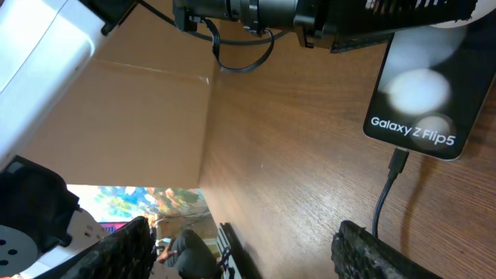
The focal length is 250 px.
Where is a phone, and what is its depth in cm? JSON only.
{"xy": [438, 70], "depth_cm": 19.0}
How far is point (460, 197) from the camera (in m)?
0.176
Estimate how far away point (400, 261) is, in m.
0.063
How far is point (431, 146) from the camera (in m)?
0.190
